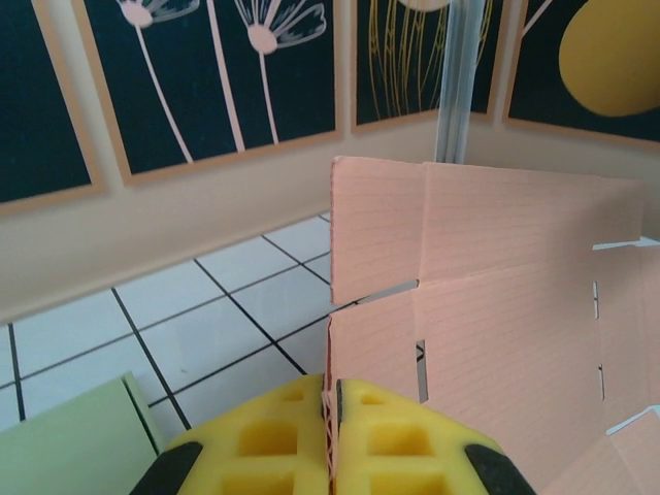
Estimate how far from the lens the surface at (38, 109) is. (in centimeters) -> 40.2
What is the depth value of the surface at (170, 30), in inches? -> 17.6
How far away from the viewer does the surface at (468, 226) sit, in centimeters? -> 14.1
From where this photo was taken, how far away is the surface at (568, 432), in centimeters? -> 18.8
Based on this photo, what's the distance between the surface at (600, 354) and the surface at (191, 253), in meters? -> 0.479
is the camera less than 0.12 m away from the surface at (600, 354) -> no
